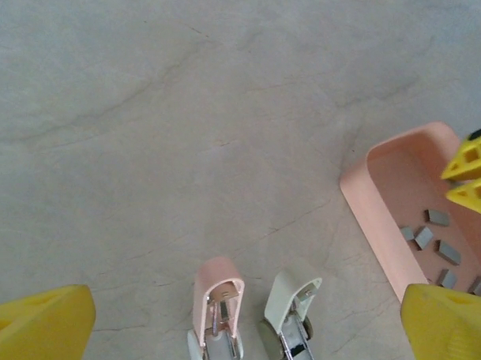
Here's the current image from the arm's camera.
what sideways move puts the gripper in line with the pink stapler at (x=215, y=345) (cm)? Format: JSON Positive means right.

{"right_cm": -1.8}

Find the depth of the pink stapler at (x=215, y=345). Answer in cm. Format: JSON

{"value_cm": 18.1}

